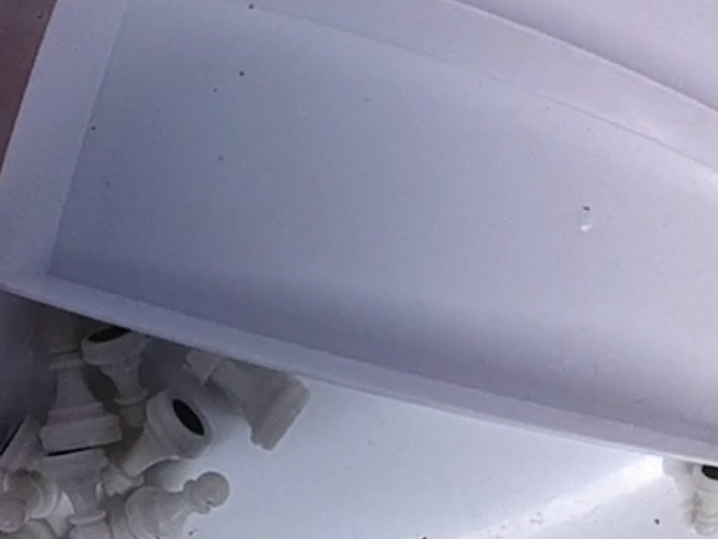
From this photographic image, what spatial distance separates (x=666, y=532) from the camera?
0.17m

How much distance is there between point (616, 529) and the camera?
166 mm

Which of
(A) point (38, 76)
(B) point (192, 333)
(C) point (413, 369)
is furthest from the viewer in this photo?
(C) point (413, 369)

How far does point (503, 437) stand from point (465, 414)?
2.2 centimetres

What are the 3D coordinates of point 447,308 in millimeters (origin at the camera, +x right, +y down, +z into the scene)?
(22, 9, 156)

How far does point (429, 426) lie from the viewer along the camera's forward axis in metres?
0.16

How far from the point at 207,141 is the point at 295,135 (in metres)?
0.02

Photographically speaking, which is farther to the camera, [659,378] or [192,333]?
[659,378]

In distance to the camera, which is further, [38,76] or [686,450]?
[686,450]

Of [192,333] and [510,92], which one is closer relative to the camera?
[192,333]

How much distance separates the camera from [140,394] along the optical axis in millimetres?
138

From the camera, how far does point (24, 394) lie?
0.438 feet

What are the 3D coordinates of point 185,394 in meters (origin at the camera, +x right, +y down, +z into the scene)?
(-0.039, 0.029, 0.140)

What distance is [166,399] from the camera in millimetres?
137

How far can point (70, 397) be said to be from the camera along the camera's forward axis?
5.19 inches

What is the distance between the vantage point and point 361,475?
15.4cm

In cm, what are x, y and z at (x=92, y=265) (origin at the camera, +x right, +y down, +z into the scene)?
(-6.4, -0.1, 14.3)

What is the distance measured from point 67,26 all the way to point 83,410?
84 millimetres

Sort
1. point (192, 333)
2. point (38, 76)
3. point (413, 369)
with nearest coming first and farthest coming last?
point (38, 76)
point (192, 333)
point (413, 369)

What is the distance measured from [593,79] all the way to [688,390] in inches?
3.65

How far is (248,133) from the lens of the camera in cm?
14.7

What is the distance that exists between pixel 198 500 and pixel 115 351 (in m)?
0.04
